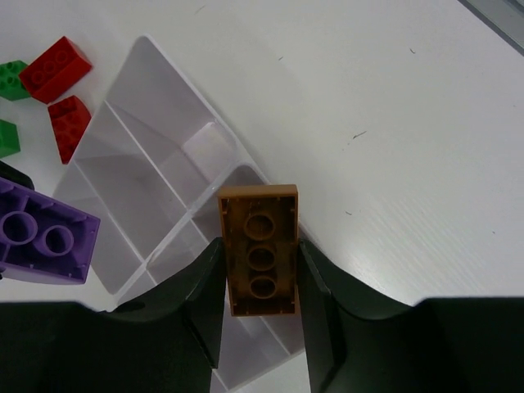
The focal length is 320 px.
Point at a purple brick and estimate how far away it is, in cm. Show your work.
Location: (47, 237)
Edge pixels: (30, 281), (50, 198)
Span in the image = sqrt((50 - 30)^2 + (281 - 198)^2) = 85 px
Physical span: about 3.5 cm
Depth = focal length * physical span / span in the image = 320 * 3.5 / 85 = 13.2 cm
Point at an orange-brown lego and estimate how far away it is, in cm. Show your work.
Location: (259, 214)
Edge pixels: (226, 251), (296, 249)
Span in the image = sqrt((296 - 226)^2 + (251 - 249)^2) = 70 px
Physical span: about 2.9 cm
Depth = focal length * physical span / span in the image = 320 * 2.9 / 70 = 13.3 cm
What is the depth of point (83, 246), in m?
0.144
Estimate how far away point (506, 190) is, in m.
0.264
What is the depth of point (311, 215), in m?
0.286
